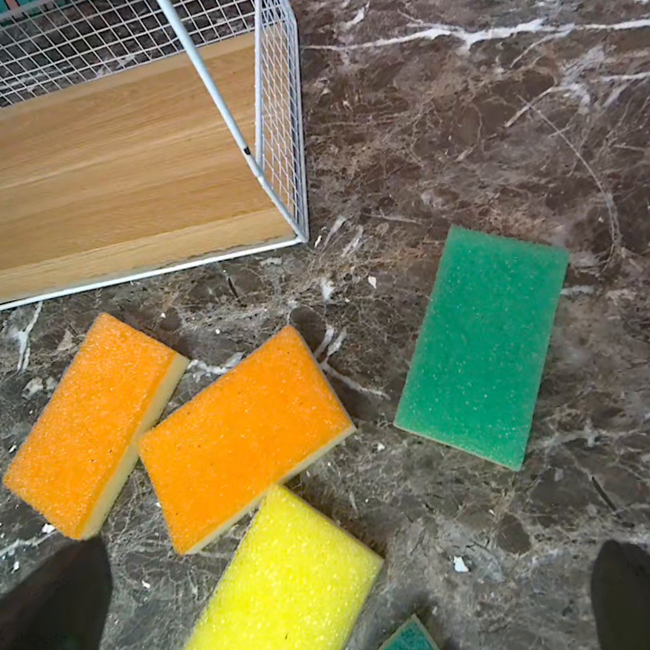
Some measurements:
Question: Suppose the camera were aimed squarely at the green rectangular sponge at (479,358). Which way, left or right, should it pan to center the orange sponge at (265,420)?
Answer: Left

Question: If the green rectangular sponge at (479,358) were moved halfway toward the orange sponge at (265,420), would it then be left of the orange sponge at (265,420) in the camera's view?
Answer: No

